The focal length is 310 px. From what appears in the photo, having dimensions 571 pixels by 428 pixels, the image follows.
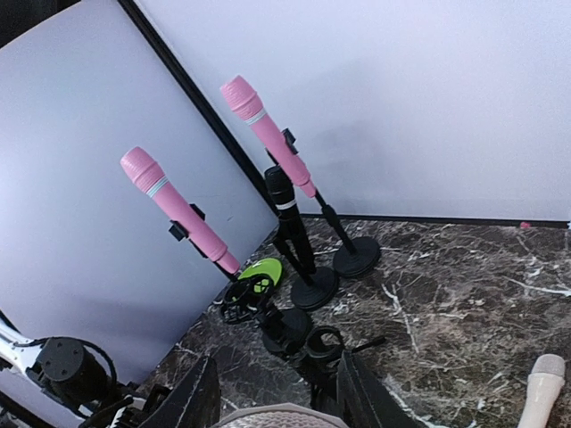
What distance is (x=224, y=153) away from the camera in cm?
91.3

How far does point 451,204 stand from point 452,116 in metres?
0.20

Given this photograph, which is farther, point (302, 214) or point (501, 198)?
point (302, 214)

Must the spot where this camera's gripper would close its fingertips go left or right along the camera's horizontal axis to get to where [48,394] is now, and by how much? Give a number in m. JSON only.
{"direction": "left", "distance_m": 0.296}

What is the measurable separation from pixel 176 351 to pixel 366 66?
2.613 ft

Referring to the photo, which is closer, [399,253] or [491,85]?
[491,85]

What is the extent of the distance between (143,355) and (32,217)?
1.571 feet

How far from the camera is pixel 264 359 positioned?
0.56 m

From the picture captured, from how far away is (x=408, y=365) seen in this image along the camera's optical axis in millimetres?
392

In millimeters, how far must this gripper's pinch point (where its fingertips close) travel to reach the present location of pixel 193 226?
348

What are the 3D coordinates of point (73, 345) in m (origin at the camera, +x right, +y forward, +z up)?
(-0.219, 0.257, -0.140)

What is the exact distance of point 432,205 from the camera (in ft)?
1.94

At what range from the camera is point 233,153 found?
36.09 inches

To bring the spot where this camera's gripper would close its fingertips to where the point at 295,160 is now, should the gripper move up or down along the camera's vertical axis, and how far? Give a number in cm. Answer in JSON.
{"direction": "up", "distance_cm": 13.6}

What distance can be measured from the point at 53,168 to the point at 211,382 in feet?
2.52

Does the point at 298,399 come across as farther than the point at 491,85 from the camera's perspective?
Yes

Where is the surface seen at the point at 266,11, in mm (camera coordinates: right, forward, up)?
(-21, 500, 392)

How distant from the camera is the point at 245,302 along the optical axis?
416 millimetres

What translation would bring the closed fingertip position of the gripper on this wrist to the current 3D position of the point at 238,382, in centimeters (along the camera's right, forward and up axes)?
(-7.8, 45.3, -28.2)

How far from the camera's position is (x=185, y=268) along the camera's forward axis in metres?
0.84

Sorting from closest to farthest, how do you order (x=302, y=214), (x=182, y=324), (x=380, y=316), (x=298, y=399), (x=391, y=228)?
(x=298, y=399), (x=380, y=316), (x=391, y=228), (x=182, y=324), (x=302, y=214)

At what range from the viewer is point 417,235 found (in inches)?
22.96

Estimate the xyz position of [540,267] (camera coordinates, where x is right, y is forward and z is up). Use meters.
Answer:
(0.417, 0.356, -0.083)

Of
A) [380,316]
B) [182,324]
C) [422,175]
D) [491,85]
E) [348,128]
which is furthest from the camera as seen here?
[182,324]

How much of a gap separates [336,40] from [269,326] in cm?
47.0

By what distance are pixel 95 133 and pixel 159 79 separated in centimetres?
24.2

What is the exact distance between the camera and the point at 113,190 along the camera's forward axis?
28.09 inches
